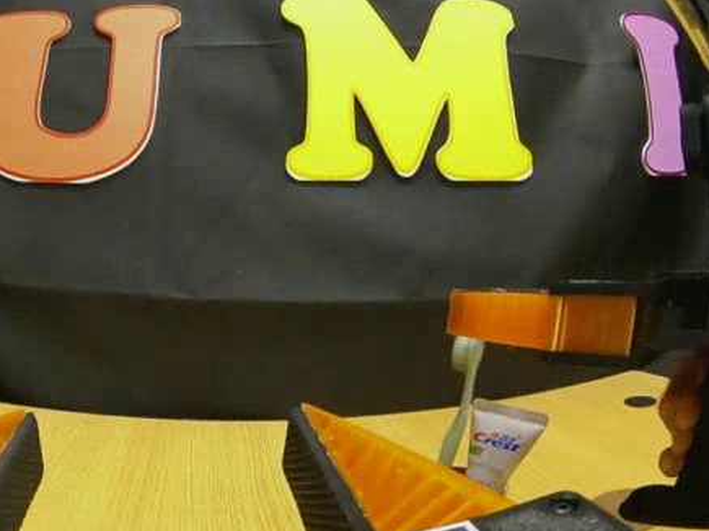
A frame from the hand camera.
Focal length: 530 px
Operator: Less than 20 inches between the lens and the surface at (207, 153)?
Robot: no
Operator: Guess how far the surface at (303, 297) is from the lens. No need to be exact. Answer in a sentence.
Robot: It's 25 inches away.
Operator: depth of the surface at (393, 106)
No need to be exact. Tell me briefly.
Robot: 26 inches.
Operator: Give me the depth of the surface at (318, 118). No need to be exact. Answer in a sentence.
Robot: The surface at (318, 118) sits about 25 inches away.
